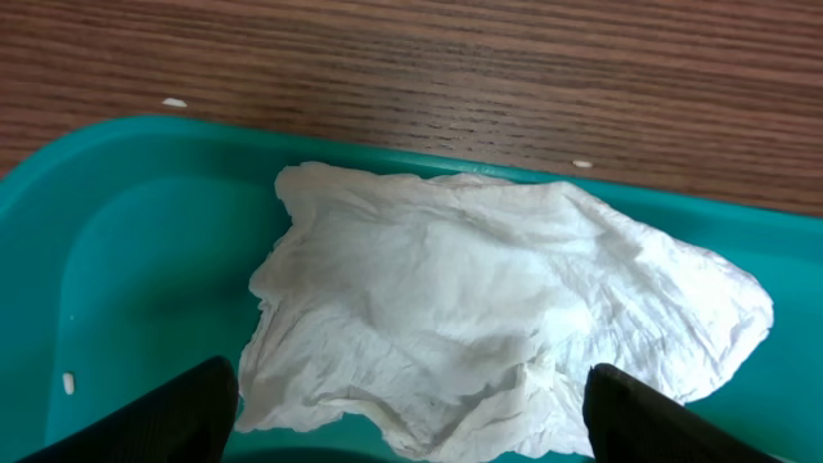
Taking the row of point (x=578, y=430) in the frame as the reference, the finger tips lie above it.
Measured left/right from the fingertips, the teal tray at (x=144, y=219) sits 77 millimetres to the left.
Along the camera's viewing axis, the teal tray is 121 millimetres out.
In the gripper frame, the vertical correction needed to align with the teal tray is 23 millimetres up.
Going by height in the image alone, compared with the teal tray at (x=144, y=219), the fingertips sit lower.
